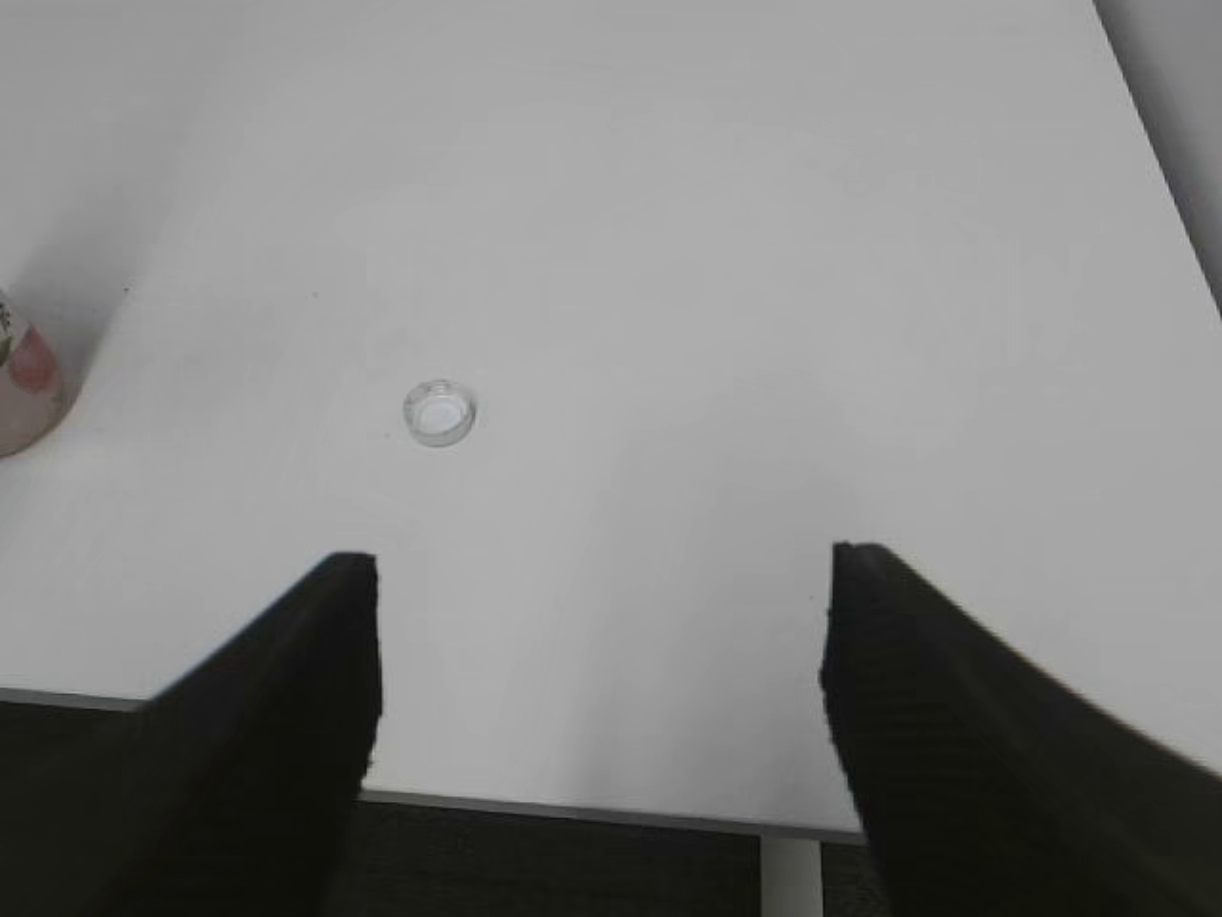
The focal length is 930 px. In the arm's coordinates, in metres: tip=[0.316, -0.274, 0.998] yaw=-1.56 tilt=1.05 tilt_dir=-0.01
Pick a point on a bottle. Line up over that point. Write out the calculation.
Bottle: pixel (31, 383)
Where the gripper would land: (565, 915)
Offset right in the image ≈ -0.228 m
Offset up in the image ≈ 0.199 m
Image right, in the arm's axes = (cos(yaw), sin(yaw)) = (cos(-1.56), sin(-1.56)) = (0.011, -1.000)
Image up, in the arm's axes = (-sin(yaw), cos(yaw)) = (1.000, 0.011)
Move = offset right * image right + offset up * image up = -0.228 * (0.011, -1.000) + 0.199 * (1.000, 0.011) = (0.196, 0.230) m
New position = tip + move = (0.316, -0.274) + (0.196, 0.230) = (0.512, -0.044) m
Distance to move = sqrt(0.196^2 + 0.230^2) = 0.302 m
Lined up before the move (within 0.02 m)? 0.302 >= 0.02, so no
